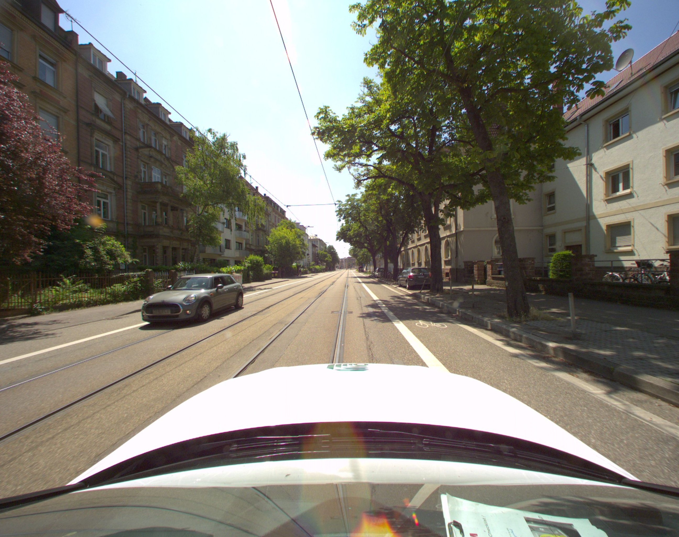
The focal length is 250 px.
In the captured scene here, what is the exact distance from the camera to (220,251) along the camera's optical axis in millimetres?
31487

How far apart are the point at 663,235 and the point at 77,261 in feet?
93.4

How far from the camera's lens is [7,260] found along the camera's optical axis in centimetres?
758

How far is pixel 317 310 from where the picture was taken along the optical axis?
906cm

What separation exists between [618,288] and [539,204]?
44.0ft

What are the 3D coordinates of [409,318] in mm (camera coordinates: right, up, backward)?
(1957, -1512, -7593)

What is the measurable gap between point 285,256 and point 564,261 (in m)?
39.1

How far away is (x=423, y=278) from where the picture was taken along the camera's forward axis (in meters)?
16.7

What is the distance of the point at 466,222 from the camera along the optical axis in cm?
1923

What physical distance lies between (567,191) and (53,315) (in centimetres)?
2763

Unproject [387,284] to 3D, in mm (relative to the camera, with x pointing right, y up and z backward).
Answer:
(3836, -1484, -22529)

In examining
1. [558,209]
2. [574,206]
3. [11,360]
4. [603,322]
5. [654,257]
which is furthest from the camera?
[558,209]

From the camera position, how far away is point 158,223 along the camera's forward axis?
20730mm

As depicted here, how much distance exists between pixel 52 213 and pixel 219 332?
727cm

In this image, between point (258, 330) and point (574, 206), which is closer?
point (258, 330)

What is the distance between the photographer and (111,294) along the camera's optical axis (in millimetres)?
12245

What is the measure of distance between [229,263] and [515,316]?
36.8 metres

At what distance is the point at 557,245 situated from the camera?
18058 mm

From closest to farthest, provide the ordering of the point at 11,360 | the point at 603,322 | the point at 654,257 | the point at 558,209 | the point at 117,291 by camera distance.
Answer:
1. the point at 11,360
2. the point at 603,322
3. the point at 654,257
4. the point at 117,291
5. the point at 558,209

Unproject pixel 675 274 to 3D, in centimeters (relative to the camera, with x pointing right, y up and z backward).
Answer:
(886, -20, -680)

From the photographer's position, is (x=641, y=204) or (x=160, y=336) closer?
(x=160, y=336)

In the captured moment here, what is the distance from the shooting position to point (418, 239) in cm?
3149

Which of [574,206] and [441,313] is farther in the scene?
[574,206]
